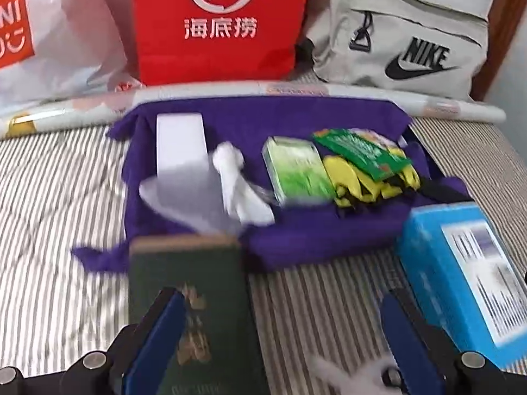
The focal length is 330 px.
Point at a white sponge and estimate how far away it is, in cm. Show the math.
Location: (179, 141)
Edges: (156, 145), (206, 143)
Apparent span = √((206 - 156)² + (145 - 143)²) = 50 px
Real span ≈ 5.0 cm
Depth = focal length · real span / apparent span = 330 · 5.0 / 50 = 33.0 cm
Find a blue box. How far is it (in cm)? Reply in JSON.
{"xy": [469, 280], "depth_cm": 23.7}
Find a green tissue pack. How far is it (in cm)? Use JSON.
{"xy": [297, 168], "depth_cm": 31.9}
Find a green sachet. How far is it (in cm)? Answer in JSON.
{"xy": [360, 149], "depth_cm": 36.1}
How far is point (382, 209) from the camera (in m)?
0.312
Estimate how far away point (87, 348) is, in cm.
21.2
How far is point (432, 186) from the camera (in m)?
0.349
